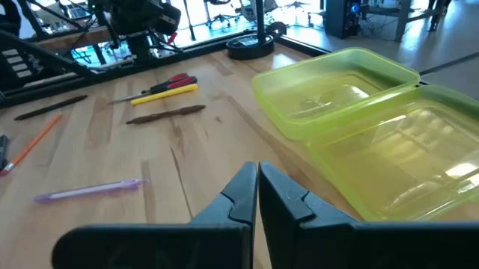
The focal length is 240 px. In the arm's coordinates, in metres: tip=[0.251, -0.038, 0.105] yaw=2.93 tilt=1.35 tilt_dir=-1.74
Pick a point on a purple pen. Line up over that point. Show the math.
Purple pen: pixel (130, 184)
Going straight down, the gripper lands: below the picture
Offset right in the picture ≈ -0.162 m
Offset up in the picture ≈ 0.128 m
Picture right, in the arm's axes = (cos(yaw), sin(yaw)) = (cos(2.93), sin(2.93)) = (-0.978, 0.210)
Picture up, in the arm's axes = (-sin(yaw), cos(yaw)) = (-0.210, -0.978)
Move = offset right × picture right + offset up × picture up = -0.162 × (-0.978, 0.210) + 0.128 × (-0.210, -0.978) = (0.132, -0.159) m
Target = tip + move = (0.251, -0.038) + (0.132, -0.159) = (0.383, -0.197) m
Length of the move = √(0.132² + (-0.159)²) = 0.207 m
Lined up to begin with (within 0.02 m)? 0.207 ≥ 0.02, so no
